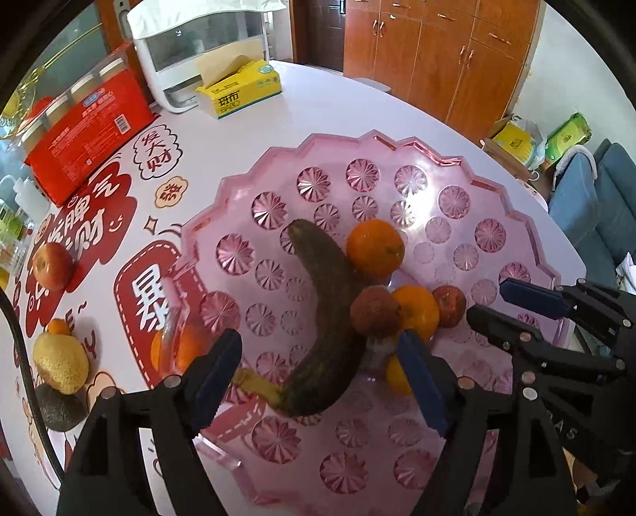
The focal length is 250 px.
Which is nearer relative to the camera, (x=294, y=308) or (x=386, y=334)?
(x=386, y=334)

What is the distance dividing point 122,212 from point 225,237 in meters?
0.227

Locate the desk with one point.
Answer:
(318,103)

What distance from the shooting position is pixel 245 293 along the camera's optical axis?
160mm

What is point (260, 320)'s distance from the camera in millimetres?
161

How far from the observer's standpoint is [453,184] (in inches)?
6.98

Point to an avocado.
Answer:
[59, 409]

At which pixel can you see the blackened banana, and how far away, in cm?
[326,317], 15.2 cm

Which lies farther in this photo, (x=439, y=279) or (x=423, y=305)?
(x=439, y=279)

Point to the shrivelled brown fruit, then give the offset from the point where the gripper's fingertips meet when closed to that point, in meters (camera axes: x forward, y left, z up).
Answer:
(375,311), offset (0.001, -0.033, 0.011)

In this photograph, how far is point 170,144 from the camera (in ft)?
1.013

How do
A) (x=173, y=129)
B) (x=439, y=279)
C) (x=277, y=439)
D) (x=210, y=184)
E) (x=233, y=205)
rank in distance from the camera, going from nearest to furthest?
(x=277, y=439)
(x=233, y=205)
(x=439, y=279)
(x=210, y=184)
(x=173, y=129)

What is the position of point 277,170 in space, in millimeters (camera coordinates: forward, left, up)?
(174, 29, 75)

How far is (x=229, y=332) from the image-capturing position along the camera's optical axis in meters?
0.104

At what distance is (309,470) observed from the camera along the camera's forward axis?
96 millimetres

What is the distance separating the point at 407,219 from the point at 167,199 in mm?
267

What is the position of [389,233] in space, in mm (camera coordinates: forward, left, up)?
(168, -52, 26)

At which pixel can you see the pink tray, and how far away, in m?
(357,166), 0.191 m

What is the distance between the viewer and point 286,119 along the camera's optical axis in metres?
0.316

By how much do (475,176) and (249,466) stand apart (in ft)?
0.838

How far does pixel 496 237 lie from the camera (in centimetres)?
16.1

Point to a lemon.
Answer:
(60, 363)

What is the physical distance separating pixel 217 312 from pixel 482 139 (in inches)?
69.27
